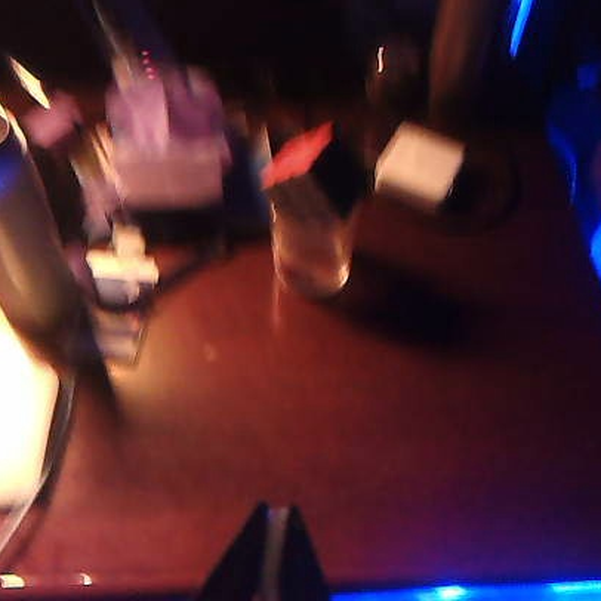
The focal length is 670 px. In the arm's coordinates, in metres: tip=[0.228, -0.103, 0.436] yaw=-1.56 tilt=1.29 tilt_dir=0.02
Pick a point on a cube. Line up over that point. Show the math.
Cube: pixel (316, 173)
Where the gripper would land: below the picture
Gap right in the picture ≈ -0.013 m
Gap up in the picture ≈ 0.378 m
Picture right, in the arm's axes = (cos(yaw), sin(yaw)) = (cos(-1.56), sin(-1.56)) = (0.011, -1.000)
Picture up, in the arm's axes = (-sin(yaw), cos(yaw)) = (1.000, 0.011)
Move = gap right × picture right + gap up × picture up = -0.013 × (0.011, -1.000) + 0.378 × (1.000, 0.011) = (0.378, 0.017) m
Goal = tip + move = (0.228, -0.103) + (0.378, 0.017) = (0.606, -0.086) m
Distance to move = √(0.378² + 0.017²) = 0.378 m
Lined up before the move (within 0.02 m)? 0.378 ≥ 0.02, so no
